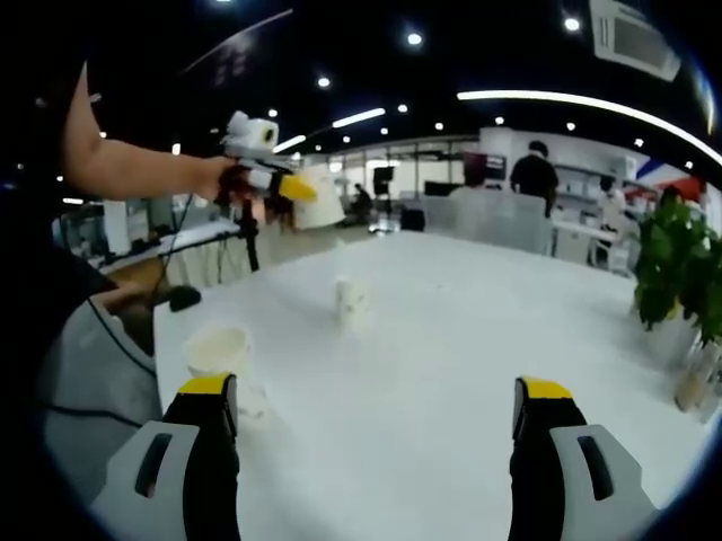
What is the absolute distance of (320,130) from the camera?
480.3 centimetres

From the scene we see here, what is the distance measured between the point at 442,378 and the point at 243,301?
0.46 m

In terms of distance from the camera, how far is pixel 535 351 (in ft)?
1.02

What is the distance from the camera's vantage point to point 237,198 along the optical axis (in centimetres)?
33.1

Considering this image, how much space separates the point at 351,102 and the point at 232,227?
4.29 m

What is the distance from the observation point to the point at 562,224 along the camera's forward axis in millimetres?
2005

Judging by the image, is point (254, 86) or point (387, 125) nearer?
point (254, 86)

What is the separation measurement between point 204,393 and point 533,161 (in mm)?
2653

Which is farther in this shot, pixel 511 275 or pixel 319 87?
pixel 319 87

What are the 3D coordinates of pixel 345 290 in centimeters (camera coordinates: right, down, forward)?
(-4.5, 2.7, 39.5)

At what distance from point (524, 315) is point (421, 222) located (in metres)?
4.05

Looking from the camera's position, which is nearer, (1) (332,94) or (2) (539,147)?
(2) (539,147)

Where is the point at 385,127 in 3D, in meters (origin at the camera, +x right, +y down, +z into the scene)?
(0.309, -3.679, 5.203)

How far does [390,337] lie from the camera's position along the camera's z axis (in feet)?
1.24

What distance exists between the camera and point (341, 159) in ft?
18.53

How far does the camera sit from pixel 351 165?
18.386ft

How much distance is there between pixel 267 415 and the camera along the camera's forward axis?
0.720ft

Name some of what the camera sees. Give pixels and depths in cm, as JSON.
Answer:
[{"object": "small cup", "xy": [349, 301], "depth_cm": 39.8}]
